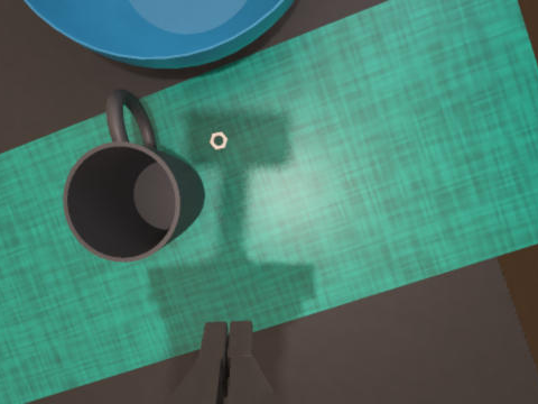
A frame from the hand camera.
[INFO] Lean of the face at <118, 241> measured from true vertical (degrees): 1
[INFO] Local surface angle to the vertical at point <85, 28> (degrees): 29
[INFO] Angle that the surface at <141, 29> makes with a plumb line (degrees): 51
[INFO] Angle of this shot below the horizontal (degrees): 86
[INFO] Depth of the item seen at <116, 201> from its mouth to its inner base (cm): 9
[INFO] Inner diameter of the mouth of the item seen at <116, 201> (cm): 7
